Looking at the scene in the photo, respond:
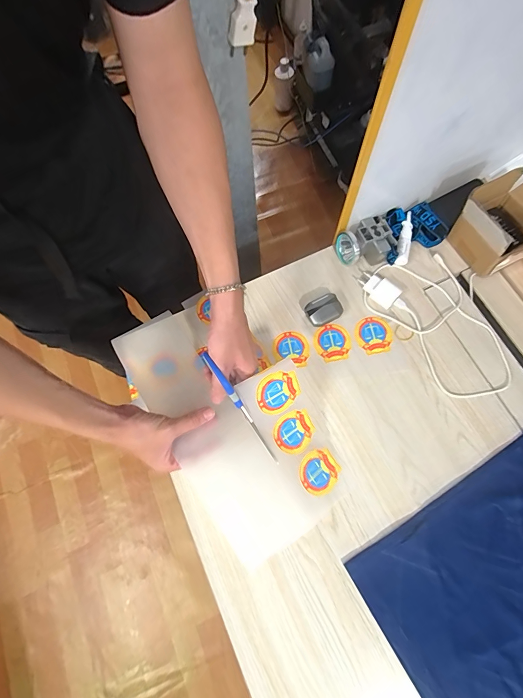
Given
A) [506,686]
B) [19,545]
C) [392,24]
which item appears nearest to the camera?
[506,686]

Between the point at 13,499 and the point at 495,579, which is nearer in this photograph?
the point at 495,579

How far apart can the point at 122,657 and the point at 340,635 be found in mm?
1029

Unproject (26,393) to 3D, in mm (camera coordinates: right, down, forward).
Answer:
(-261, 50, 391)

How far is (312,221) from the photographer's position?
154.1cm

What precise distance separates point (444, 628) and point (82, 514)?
1.19 meters

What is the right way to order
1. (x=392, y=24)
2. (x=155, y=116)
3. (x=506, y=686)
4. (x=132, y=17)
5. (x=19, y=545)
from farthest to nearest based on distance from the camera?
1. (x=19, y=545)
2. (x=392, y=24)
3. (x=506, y=686)
4. (x=155, y=116)
5. (x=132, y=17)

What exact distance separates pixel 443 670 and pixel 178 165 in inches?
28.03

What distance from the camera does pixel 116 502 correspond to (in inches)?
49.29

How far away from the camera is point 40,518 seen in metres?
1.24

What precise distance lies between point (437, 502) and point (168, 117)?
606 mm

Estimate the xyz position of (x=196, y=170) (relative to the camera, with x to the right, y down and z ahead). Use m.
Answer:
(-0.072, -0.196, 0.387)

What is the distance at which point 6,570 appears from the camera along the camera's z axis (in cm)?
121.1

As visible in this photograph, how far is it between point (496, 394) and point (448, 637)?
1.161 ft

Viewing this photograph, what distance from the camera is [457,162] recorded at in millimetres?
614

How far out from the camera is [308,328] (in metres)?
0.61

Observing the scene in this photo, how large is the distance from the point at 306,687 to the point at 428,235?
72.2 cm

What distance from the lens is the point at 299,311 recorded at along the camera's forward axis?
0.62 meters

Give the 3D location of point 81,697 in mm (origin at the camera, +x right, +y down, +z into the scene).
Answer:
(-562, 1085, 1095)

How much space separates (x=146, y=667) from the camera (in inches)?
43.95

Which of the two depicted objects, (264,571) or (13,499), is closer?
(264,571)

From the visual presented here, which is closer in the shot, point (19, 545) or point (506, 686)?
point (506, 686)

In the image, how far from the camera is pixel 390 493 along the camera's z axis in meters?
0.53
